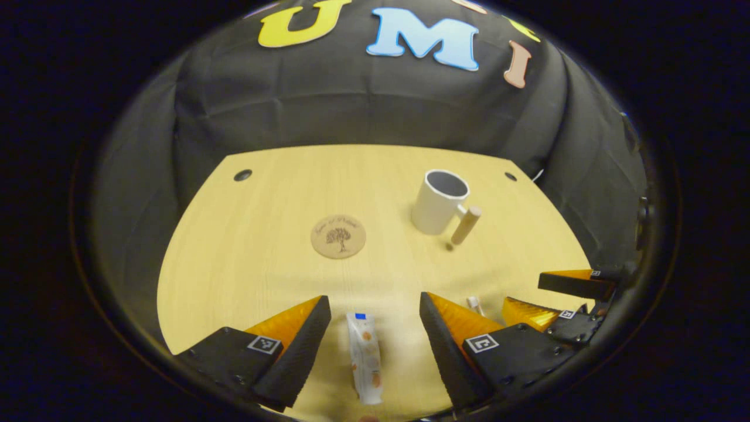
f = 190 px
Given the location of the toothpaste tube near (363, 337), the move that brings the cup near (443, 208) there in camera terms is 4.7 in to the left, 6.9 in down and 3.8 in back.
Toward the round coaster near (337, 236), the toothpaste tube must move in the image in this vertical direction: up.
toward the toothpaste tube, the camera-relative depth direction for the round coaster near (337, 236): closer
